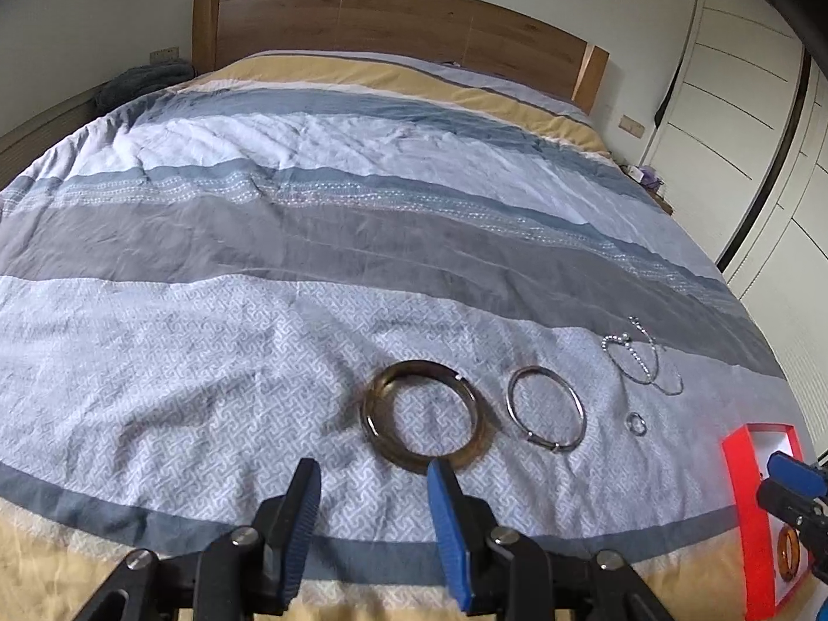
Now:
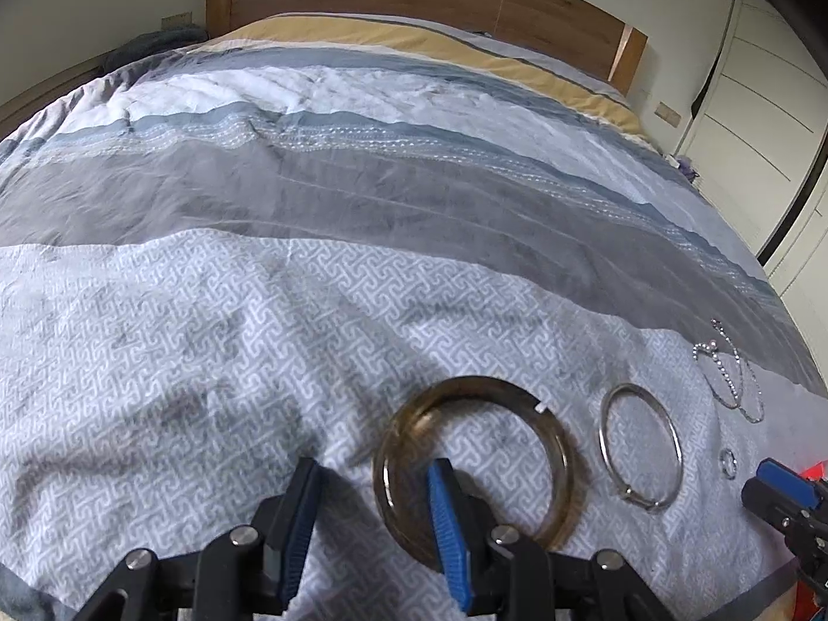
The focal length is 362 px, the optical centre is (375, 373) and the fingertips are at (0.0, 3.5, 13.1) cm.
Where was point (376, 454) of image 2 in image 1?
[362, 402]
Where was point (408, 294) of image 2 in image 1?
[374, 315]
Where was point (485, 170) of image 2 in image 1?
[436, 215]
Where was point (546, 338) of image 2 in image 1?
[466, 338]
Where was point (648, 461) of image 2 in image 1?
[549, 417]
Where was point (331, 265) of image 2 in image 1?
[325, 299]
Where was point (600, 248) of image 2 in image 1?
[526, 270]
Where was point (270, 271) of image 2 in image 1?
[288, 303]
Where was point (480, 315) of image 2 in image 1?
[421, 326]
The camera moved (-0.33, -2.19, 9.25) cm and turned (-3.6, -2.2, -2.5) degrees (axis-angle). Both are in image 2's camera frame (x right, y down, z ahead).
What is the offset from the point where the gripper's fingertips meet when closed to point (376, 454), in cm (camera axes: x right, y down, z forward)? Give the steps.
In image 1: (362, 402)
Lens distortion: small
Corrected for the turn = (362, 402) rotated by (3.6, 2.2, 2.5) degrees = (375, 379)
Disparity in y = 379 − 454 = -75 px
Pixels from centre = 379 − 373 = 6 px
Depth = (focal length × move down − pixels from centre × move ahead) / disparity = (362 × (-2.19) − 6 × 9.25) / (-75) = (-792.78 − 55.5) / (-75) = -848.28 / (-75) = 11.3 cm
Right of the camera = (x − centre x) × depth / focal length = (376 − 375) × 11.3 / 362 = 0.0 cm
Down from the camera = (y − centre y) × depth / focal length = (454 − 373) × 11.3 / 362 = 2.5 cm
Offset = (right, down, depth) − fingertips = (0.0, 2.5, 11.3) − (0.0, 3.5, 13.1) = (0.0, -1.0, -1.8) cm
Is that point where the fingertips would close? maybe
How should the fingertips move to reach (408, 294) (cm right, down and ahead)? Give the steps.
In image 1: (374, 315)
Lens distortion: too large to triangulate
Depth by eye ≈ 15.9 cm
Right of the camera = (x − centre x) × depth / focal length = (408 − 375) × 15.9 / 362 = 1.4 cm
Down from the camera = (y − centre y) × depth / focal length = (294 − 373) × 15.9 / 362 = -3.5 cm
Offset = (right, down, depth) − fingertips = (1.4, -3.5, 15.9) − (0.0, 3.5, 13.1) = (1.4, -7.0, 2.8) cm
Is that point where the fingertips would close? no
